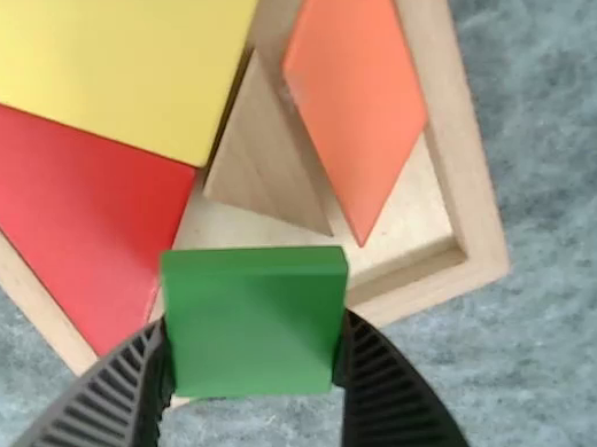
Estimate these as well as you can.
Can you tell how far the red triangle at x=51, y=212 is from the camera?
(a) 6.7 cm
(b) 22.4 cm
(c) 41.1 cm
(d) 12.3 cm
d

How much jaw opening does the green square at x=253, y=323 require?
(a) 3.7 cm
(b) 6.4 cm
a

For this image, determine the depth of the yellow triangle at x=97, y=62.
(a) 10.5 cm
(b) 5.9 cm
a

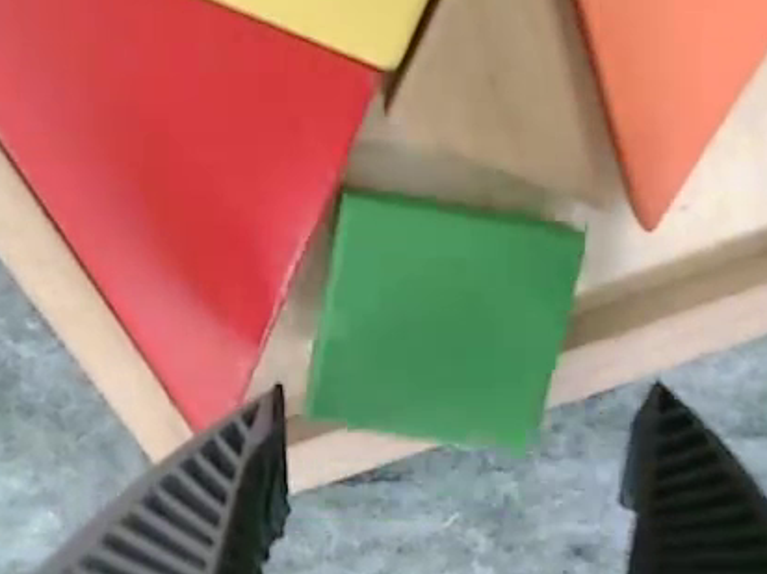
Can you tell how far the red triangle at x=134, y=127 is from the camera?
(a) 10.8 cm
(b) 5.4 cm
a

For this image, determine the depth of the green square at x=441, y=320.
(a) 7.0 cm
(b) 2.4 cm
(c) 11.8 cm
(d) 4.1 cm
c

